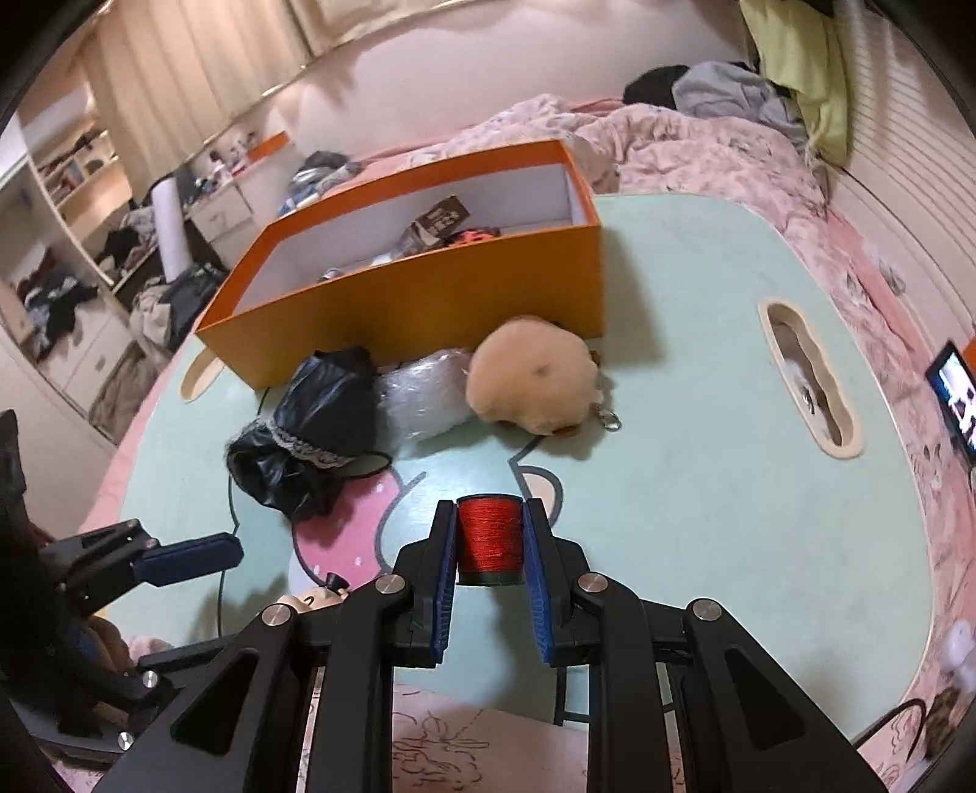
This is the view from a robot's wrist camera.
Test: the plush located at 534,373 width greater than 10 cm? (yes/no)
No.
Which of these two is further from the camera: the plush located at 534,373, the orange box located at 272,312?
The orange box.
